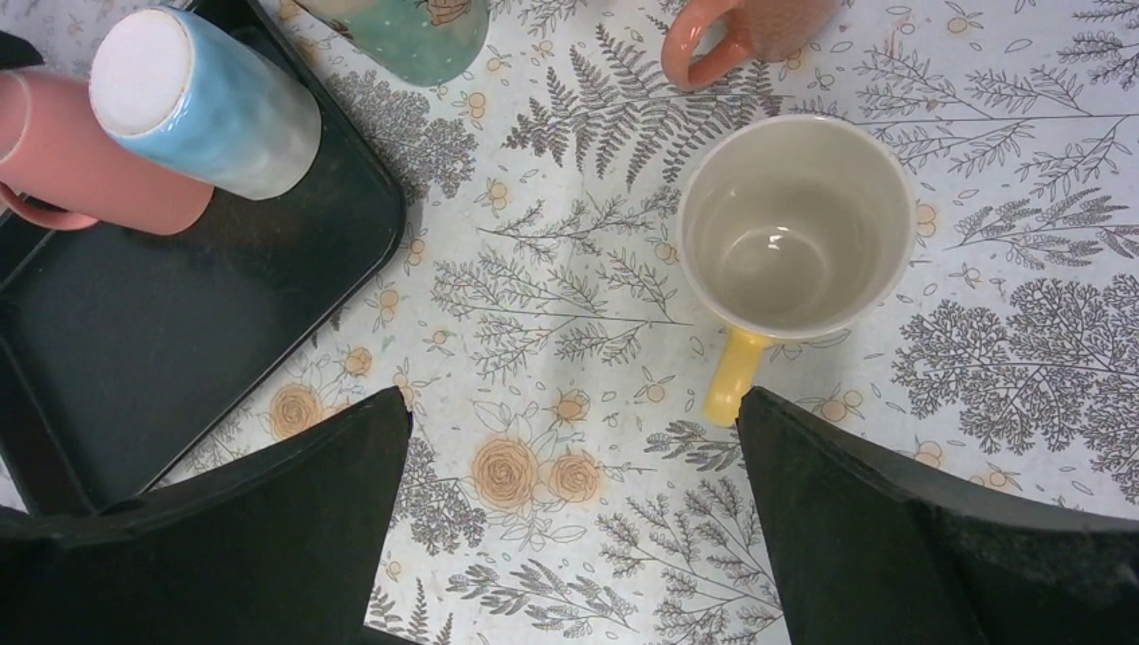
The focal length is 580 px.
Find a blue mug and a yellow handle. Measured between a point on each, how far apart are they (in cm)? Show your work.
Blue mug: at (199, 106), depth ≈ 30.3 cm
Yellow handle: at (746, 348), depth ≈ 21.4 cm
Offset across the image ≈ 28.9 cm
Depth offset = 30.3 - 21.4 = 8.9 cm
Distance = √(offset across the image² + depth offset²) = √(28.9² + 8.9²) = 30.2 cm
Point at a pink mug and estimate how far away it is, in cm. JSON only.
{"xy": [65, 164], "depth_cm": 32.3}
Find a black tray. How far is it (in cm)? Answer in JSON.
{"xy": [152, 323], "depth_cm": 40.6}
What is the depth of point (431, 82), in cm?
35.6
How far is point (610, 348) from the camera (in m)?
0.321
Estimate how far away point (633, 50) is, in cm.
33.1
